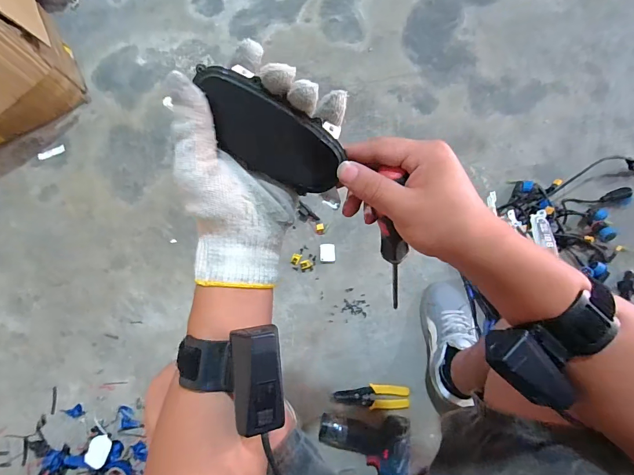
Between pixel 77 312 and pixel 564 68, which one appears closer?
pixel 77 312

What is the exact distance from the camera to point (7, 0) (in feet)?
2.593

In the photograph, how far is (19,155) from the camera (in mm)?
966

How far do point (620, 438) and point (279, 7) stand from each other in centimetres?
122.7

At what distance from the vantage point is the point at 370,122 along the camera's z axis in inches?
37.12

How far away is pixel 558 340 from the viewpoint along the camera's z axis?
0.257 meters

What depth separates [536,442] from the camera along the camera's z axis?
13.07 inches

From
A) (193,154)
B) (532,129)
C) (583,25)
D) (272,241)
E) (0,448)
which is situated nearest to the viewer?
(193,154)

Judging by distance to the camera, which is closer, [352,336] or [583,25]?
[352,336]

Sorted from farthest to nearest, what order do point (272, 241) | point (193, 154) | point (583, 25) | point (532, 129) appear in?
1. point (583, 25)
2. point (532, 129)
3. point (272, 241)
4. point (193, 154)

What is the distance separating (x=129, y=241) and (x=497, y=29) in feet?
3.963

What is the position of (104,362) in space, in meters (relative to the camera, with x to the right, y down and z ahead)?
(-0.500, 0.295, 0.822)

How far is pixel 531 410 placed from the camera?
34.4cm

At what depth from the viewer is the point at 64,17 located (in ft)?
3.507

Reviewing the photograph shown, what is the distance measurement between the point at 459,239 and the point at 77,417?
2.968 feet

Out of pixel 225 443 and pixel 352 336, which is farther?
pixel 352 336

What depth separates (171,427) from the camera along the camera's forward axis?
259 mm

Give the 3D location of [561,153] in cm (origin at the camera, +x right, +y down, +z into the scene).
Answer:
(65.4, -22.4, 93.6)

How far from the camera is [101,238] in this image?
85.7 cm

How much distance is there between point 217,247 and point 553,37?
126.0 cm

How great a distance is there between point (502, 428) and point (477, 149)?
2.415 ft

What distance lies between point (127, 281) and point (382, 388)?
655 mm

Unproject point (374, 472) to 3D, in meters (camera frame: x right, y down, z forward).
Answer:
(0.122, 0.503, 0.748)
